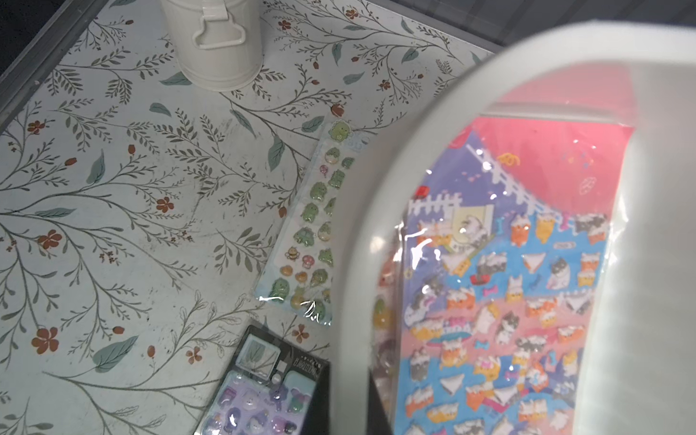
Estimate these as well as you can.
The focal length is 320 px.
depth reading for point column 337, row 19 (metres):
0.40
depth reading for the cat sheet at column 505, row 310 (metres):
0.12
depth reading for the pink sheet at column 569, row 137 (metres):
0.11
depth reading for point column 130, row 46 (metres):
0.33
